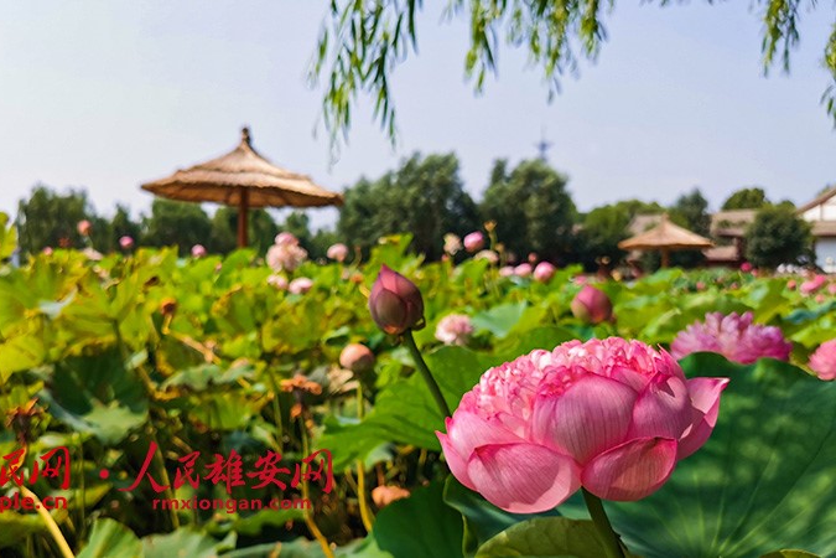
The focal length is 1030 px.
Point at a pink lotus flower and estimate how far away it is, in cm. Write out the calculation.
Location: (579, 424)
Edges: (445, 449), (717, 397)
Apparent size = √((717 − 445)² + (449 − 397)²) = 277 px
Physical size ≈ 20.4 cm
Distance from the camera = focal length × physical size ÷ apparent size = 1030 × 20.4 ÷ 277 = 75.9 cm
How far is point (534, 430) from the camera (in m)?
0.76
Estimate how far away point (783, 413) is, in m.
1.00
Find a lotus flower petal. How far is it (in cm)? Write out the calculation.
Location: (631, 469)
Edges: (585, 486), (676, 451)
Apparent size = √((676 − 585)² + (486 − 451)²) = 97 px
Physical size ≈ 7.1 cm
Distance from the camera = focal length × physical size ÷ apparent size = 1030 × 7.1 ÷ 97 = 75.4 cm
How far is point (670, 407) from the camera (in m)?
0.75
